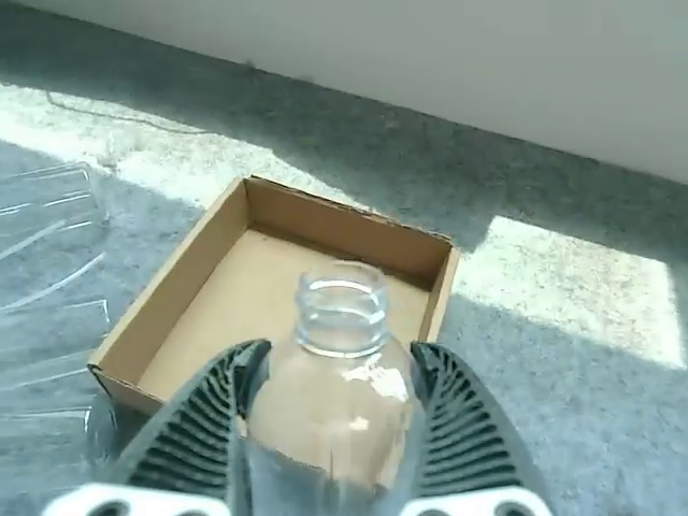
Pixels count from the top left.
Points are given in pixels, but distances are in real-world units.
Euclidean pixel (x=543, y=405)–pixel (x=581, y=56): 27.2 cm
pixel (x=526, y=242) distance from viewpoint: 36.6 cm
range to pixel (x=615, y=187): 41.7 cm
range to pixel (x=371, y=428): 9.7 cm
